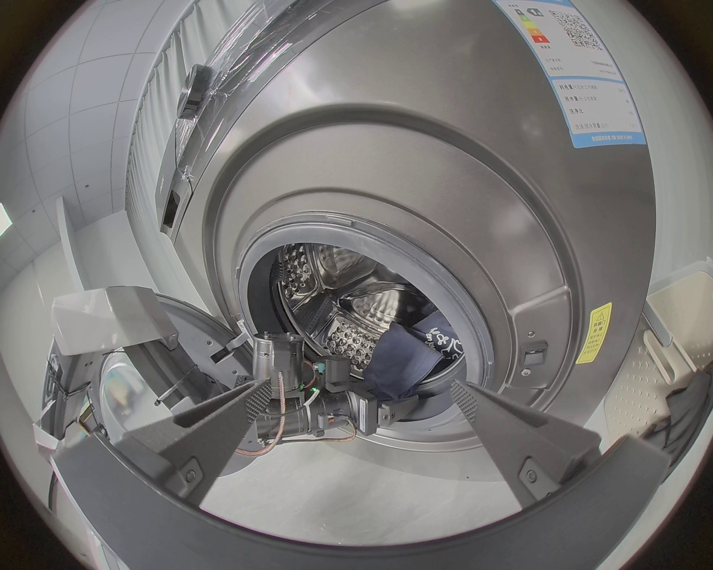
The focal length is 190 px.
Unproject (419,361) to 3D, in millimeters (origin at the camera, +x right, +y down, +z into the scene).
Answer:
(107, 135, 313)

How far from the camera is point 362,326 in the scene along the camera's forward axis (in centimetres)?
55.7

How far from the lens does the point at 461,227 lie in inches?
3.93

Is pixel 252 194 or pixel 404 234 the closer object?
pixel 404 234

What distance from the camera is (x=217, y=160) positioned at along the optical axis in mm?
136

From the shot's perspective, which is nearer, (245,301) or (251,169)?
(251,169)

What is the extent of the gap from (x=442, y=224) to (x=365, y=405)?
0.204 meters

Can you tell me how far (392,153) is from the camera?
0.093 m

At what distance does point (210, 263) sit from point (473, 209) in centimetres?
31.9

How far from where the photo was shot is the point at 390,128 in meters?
0.085

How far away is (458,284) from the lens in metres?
0.115

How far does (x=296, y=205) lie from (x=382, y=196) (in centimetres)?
6.9

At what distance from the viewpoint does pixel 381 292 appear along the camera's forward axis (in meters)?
0.516

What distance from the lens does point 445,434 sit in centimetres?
20.7

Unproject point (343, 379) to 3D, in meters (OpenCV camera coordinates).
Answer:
(-0.017, 0.121, 0.230)

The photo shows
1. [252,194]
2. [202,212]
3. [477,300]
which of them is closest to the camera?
[477,300]

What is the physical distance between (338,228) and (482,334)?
0.128 m

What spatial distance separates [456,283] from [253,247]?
0.186m

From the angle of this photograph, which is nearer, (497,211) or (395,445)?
(497,211)

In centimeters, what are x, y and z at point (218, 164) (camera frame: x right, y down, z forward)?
(-13.2, -11.3, 13.9)

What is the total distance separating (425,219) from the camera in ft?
0.353

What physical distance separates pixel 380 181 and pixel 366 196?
0.014 meters

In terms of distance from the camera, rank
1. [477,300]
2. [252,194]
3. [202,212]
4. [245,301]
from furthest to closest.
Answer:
[245,301] > [202,212] > [252,194] > [477,300]
